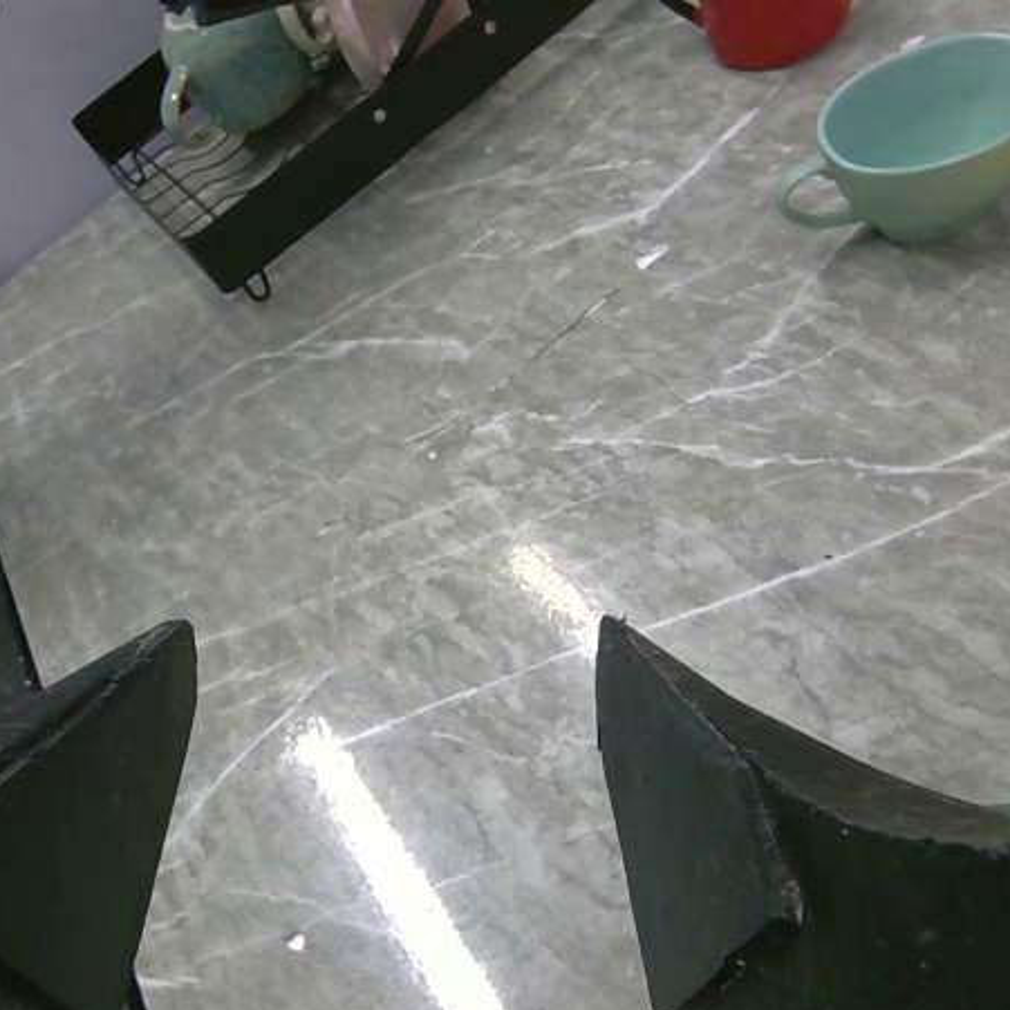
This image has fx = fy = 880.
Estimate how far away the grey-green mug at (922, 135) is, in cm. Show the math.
True span ≈ 8.7 cm
Opposite edges: (840, 88), (1009, 185)
Apparent span = sqrt((1009 - 840)^2 + (185 - 88)^2) = 195 px
Distance = focal length * true span / apparent span = 880 * 8.7 / 195 = 39.3 cm
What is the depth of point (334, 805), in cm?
38.8
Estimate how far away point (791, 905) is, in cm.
6.8
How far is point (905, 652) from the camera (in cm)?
32.6
